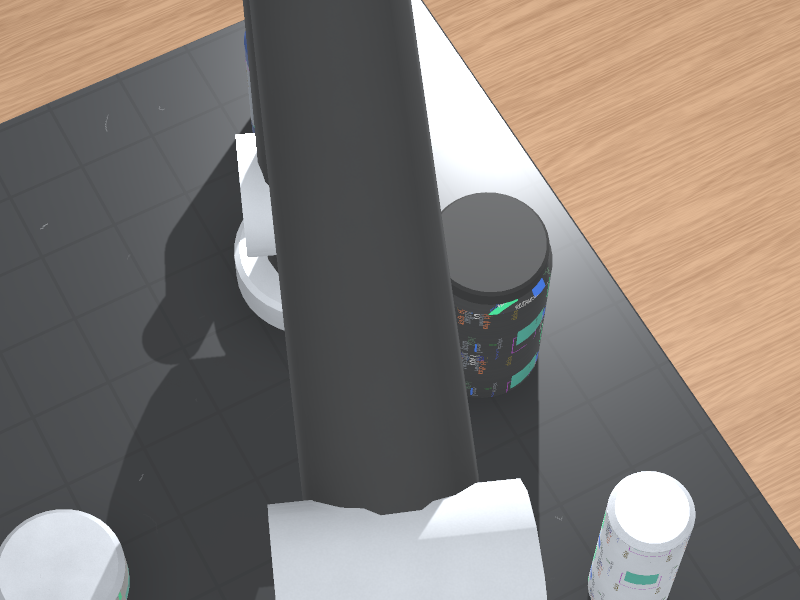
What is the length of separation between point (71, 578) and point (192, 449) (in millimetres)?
132

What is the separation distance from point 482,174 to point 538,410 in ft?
0.643

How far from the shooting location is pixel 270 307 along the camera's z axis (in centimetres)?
137.8

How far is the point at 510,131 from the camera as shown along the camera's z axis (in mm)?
1488

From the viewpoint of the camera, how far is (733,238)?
2.484 metres

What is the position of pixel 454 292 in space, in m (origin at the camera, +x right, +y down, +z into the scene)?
(0.035, -0.005, 1.265)

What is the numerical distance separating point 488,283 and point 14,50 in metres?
1.499

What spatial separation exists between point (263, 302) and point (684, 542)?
0.353m

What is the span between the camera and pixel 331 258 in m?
0.717

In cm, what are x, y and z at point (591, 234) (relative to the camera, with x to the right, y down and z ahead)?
(23.9, -8.2, 248.4)

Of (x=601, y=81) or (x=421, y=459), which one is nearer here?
(x=421, y=459)

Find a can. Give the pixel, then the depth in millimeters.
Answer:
(641,538), 1187 millimeters

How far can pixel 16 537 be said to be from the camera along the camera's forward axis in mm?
1288

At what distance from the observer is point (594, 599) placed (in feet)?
4.252

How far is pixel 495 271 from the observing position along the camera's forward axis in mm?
1261

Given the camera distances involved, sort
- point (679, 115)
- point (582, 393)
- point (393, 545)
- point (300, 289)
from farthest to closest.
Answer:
1. point (679, 115)
2. point (582, 393)
3. point (300, 289)
4. point (393, 545)

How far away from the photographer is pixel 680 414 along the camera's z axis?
1376 mm

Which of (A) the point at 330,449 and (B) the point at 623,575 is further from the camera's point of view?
(B) the point at 623,575
